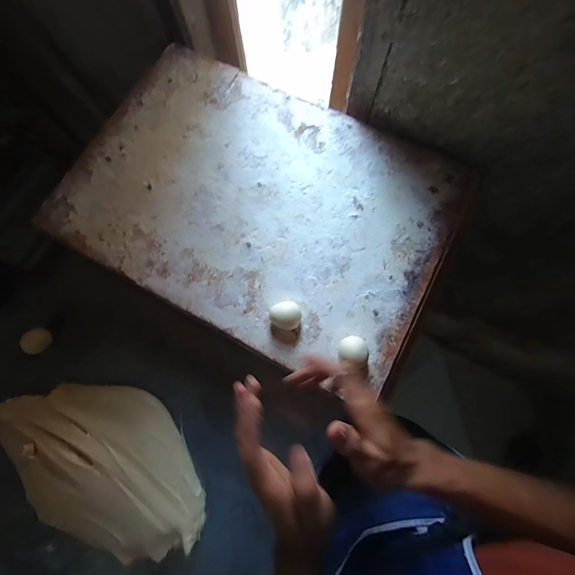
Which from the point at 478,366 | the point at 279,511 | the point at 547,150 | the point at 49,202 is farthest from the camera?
the point at 478,366

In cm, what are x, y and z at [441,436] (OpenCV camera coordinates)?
(66.4, 64.0, 125.5)

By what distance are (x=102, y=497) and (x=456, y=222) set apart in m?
0.683

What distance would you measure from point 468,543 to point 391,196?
17.11 inches

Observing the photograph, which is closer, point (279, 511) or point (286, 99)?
point (279, 511)

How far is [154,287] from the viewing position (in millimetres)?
444

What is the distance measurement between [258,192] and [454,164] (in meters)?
0.331

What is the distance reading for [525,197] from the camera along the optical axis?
53.3 cm

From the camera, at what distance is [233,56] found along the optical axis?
653 millimetres

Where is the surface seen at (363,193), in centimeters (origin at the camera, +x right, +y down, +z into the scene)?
(12.5, -15.3, 47.6)

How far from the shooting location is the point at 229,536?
44.6 cm

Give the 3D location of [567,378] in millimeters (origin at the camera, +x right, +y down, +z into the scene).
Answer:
(1071, 349, 1117)

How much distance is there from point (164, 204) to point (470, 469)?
0.536 metres

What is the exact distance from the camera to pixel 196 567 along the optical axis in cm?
42.9

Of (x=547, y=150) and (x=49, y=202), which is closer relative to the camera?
(x=547, y=150)

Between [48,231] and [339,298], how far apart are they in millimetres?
479

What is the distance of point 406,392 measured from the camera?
1287 millimetres

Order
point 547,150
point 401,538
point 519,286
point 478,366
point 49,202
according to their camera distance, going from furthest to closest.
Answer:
point 478,366 → point 519,286 → point 49,202 → point 547,150 → point 401,538

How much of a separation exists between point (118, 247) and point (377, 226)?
0.412 meters

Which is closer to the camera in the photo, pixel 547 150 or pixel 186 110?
pixel 547 150

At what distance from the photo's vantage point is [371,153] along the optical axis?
49.5cm

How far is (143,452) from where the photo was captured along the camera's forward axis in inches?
17.77

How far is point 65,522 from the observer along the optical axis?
43.8 cm
